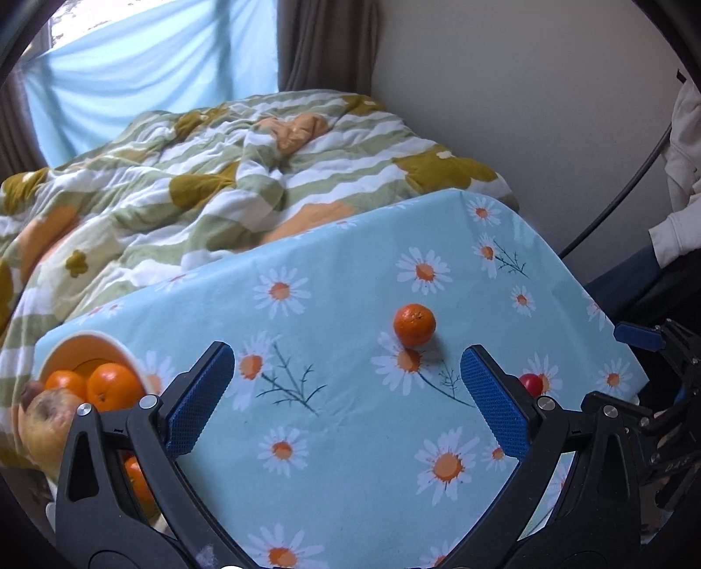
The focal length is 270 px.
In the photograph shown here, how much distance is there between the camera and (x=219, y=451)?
157 millimetres

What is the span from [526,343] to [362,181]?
0.485 m

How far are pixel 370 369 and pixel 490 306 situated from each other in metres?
0.149

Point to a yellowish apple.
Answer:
(48, 420)

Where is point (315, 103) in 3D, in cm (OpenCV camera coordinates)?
(-12.9, -63.0, 89.3)

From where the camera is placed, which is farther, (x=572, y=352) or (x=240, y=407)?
(x=572, y=352)

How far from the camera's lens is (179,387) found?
7.1 centimetres

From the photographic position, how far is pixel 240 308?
0.761ft

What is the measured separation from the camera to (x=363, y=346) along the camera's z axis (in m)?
0.225

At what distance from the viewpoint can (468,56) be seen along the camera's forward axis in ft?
2.045

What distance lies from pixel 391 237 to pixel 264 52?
1324mm

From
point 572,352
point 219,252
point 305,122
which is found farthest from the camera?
point 305,122

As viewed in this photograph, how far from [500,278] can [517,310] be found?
1.75 inches

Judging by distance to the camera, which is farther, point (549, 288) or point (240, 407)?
point (549, 288)

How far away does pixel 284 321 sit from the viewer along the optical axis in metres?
0.231

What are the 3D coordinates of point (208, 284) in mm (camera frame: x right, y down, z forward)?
(-138, 16, 241)

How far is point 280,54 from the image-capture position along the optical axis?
37.04 inches

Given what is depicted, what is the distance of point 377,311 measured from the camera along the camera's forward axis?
0.246 metres
